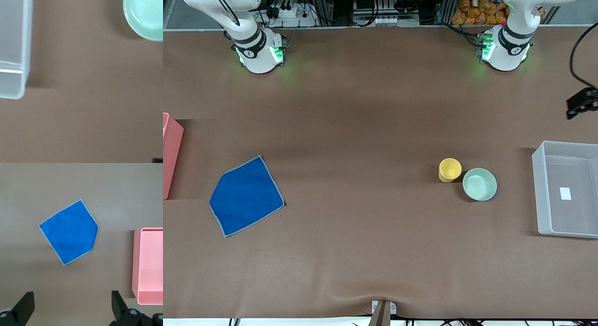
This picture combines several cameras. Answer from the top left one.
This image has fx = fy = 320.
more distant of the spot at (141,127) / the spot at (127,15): the spot at (141,127)
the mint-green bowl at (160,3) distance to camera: 0.555 meters
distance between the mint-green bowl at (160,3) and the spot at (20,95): 0.287 meters
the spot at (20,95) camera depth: 0.511 meters
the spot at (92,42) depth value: 0.577 meters
